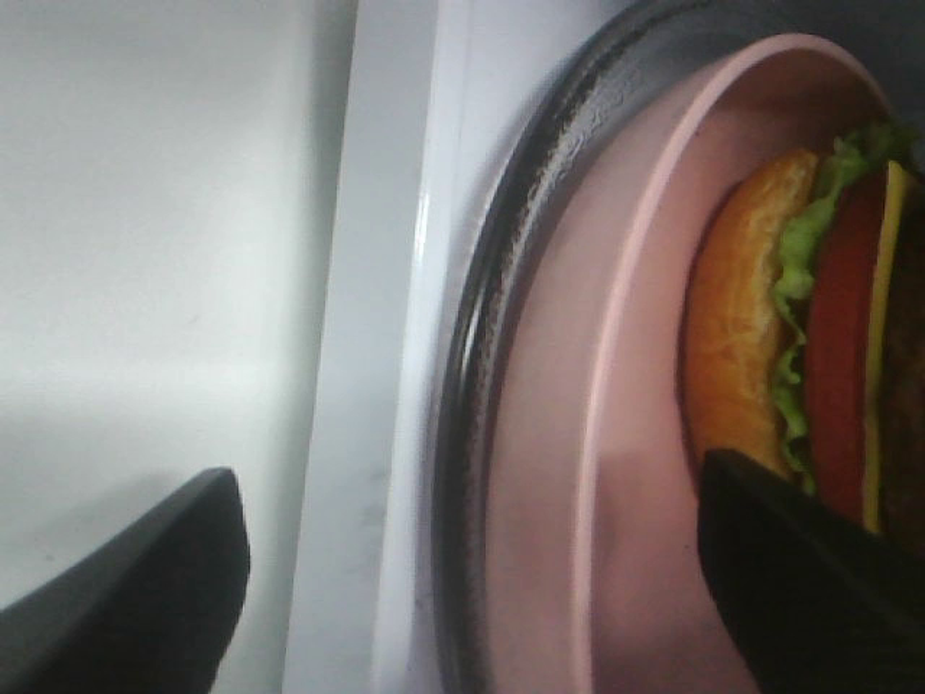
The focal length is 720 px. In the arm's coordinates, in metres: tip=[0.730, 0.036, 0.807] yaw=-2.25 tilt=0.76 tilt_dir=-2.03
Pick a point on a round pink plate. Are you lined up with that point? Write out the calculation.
Round pink plate: pixel (578, 434)
Where the gripper would land if lowered vertically: (464, 508)
Offset right in the picture ≈ 0.001 m
Offset up in the picture ≈ 0.019 m
Picture right, in the arm's axes = (cos(yaw), sin(yaw)) = (cos(-2.25), sin(-2.25)) = (-0.628, -0.778)
Picture up, in the arm's axes = (-sin(yaw), cos(yaw)) = (0.778, -0.628)
Move = offset right · picture right + offset up · picture up = 0.001 · (-0.628, -0.778) + 0.019 · (0.778, -0.628) = (0.014, -0.013) m
New position = tip + move = (0.730, 0.036) + (0.014, -0.013) = (0.744, 0.023) m
Length of the move = √(0.014² + (-0.013)²) = 0.019 m
Lined up (within 0.02 m)? 0.019 < 0.02, so yes
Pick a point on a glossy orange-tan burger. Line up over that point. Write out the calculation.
Glossy orange-tan burger: pixel (808, 317)
Where the gripper would land if lowered vertically: (464, 508)
Offset right in the picture ≈ 0.082 m
Offset up in the picture ≈ 0.025 m
Picture right, in the arm's axes = (cos(yaw), sin(yaw)) = (cos(-2.25), sin(-2.25)) = (-0.628, -0.778)
Picture up, in the arm's axes = (-sin(yaw), cos(yaw)) = (0.778, -0.628)
Move = offset right · picture right + offset up · picture up = 0.082 · (-0.628, -0.778) + 0.025 · (0.778, -0.628) = (-0.032, -0.079) m
New position = tip + move = (0.730, 0.036) + (-0.032, -0.079) = (0.698, -0.043) m
Length of the move = √((-0.032)² + (-0.079)²) = 0.085 m
Lined up already (within 0.02 m)? 0.085 ≥ 0.02, so no
